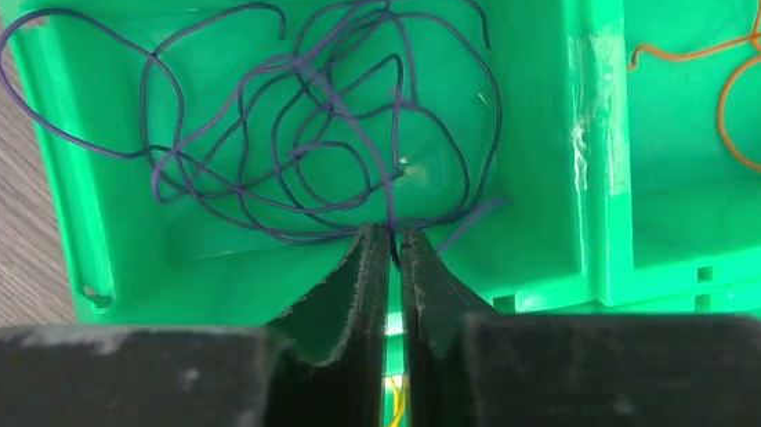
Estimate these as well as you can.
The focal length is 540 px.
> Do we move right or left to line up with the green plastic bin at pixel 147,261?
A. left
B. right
A. left
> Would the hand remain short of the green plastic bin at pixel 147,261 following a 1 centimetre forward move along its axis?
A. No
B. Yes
B. Yes
